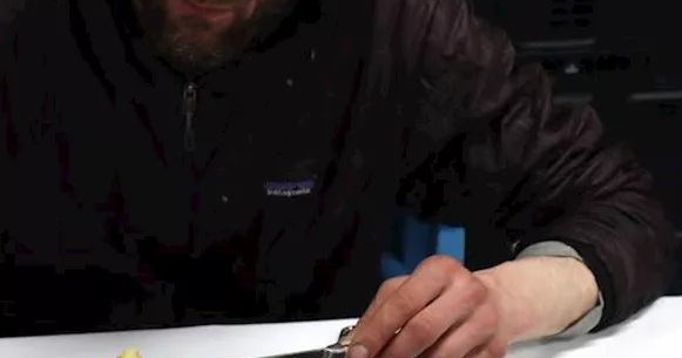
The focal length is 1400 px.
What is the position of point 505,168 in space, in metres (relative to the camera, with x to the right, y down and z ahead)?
(0.18, -0.01, 1.58)

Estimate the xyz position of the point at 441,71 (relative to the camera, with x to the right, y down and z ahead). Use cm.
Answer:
(11, -12, 157)

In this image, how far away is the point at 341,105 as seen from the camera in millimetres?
1553

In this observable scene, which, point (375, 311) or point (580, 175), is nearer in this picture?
point (375, 311)

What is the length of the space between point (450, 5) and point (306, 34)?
7.2 inches

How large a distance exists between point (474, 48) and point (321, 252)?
0.95 ft

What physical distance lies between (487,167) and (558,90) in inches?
39.7

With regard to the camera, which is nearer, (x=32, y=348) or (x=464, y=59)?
(x=32, y=348)

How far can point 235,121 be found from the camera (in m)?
1.49

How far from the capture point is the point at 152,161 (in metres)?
1.50

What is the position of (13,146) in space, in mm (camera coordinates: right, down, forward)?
(-359, -36, 1512)

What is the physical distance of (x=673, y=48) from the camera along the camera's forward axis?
2.57 meters

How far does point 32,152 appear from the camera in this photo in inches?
59.6

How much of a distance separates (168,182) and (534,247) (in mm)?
395

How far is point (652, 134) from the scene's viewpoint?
8.61 feet

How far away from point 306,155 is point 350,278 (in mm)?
180

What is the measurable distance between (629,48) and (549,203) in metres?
1.05

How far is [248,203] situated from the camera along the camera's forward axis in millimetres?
1537

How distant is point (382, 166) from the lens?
5.30 ft

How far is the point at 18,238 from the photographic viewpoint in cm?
155

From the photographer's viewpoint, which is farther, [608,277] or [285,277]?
[285,277]
